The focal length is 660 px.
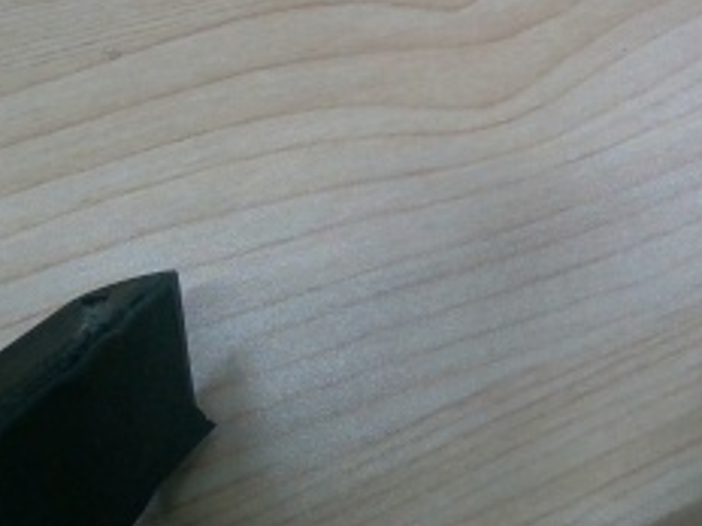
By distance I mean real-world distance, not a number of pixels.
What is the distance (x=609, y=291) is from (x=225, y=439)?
0.205 feet

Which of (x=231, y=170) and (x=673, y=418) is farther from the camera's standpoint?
(x=231, y=170)

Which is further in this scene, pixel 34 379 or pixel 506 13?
pixel 506 13

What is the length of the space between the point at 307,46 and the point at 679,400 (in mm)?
92

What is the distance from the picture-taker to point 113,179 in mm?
121

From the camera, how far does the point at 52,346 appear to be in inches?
2.79

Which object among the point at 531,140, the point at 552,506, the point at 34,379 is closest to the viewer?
the point at 34,379

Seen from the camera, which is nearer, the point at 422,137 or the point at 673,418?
the point at 673,418

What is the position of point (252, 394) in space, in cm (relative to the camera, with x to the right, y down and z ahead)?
(-1.4, 2.0, 10.1)

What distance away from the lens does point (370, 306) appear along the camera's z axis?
104 mm

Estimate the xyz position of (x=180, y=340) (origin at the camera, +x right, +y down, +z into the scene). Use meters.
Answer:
(-0.021, 0.010, 0.086)

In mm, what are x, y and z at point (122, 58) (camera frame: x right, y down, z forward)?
(-42, -39, 133)

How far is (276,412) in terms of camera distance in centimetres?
9.9

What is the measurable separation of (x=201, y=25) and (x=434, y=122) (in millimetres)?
51

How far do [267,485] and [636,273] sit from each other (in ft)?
0.213

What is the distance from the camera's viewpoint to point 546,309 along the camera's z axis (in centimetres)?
10.0

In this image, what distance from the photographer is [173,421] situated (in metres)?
0.084

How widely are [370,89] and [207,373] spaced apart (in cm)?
5.8

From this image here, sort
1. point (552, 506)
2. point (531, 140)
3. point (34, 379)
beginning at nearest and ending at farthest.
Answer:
point (34, 379), point (552, 506), point (531, 140)

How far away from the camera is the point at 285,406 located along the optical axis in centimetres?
9.9

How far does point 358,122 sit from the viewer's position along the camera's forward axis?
120 millimetres

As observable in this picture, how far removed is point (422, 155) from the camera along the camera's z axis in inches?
4.53
